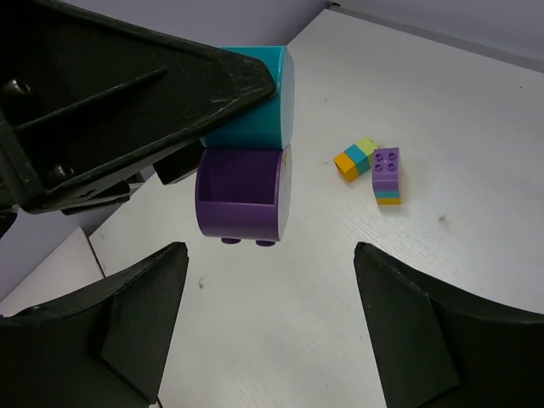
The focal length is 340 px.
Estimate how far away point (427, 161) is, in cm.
46.6
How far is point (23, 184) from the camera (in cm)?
10.2
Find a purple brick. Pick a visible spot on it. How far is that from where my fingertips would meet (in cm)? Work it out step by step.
Where the fingertips would meet: at (269, 249), depth: about 14.9 cm
Purple brick: at (386, 166), depth: about 42.3 cm
Forward = object depth - fingertip depth = 42.3 - 14.9 = 27.4 cm
Right of the fingertips: about 14.8 cm
Down from the fingertips: about -6.7 cm
Total distance = sqrt(forward^2 + right^2 + down^2) = sqrt(27.4^2 + 14.8^2 + (-6.7)^2) = 31.9 cm
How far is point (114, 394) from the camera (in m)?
0.083
